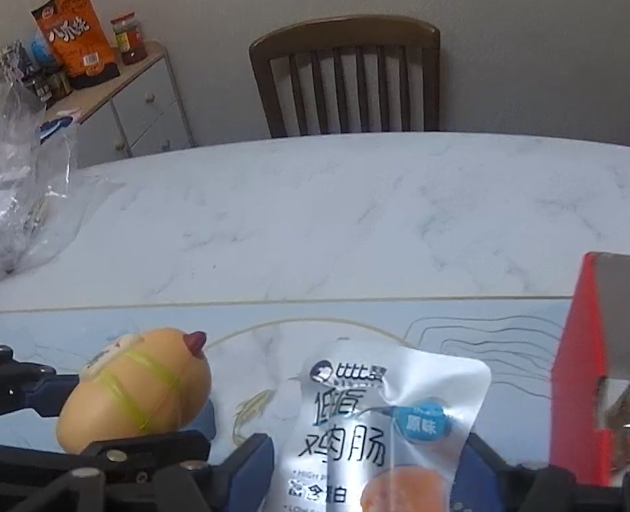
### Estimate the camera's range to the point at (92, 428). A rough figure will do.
That's 16cm.

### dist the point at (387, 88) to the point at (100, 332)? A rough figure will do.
About 98cm apart.

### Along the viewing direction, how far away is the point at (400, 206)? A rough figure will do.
Maybe 49cm.

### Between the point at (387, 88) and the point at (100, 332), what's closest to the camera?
Should be the point at (100, 332).

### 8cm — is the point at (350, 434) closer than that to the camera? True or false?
False

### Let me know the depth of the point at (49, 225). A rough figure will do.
The depth is 59cm.

